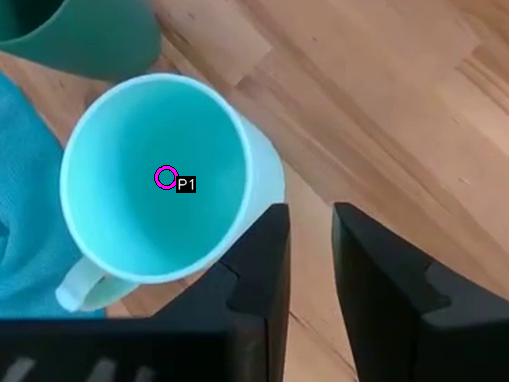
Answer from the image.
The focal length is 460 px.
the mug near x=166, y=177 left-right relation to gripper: Left.
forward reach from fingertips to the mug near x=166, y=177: 14.9 centimeters.
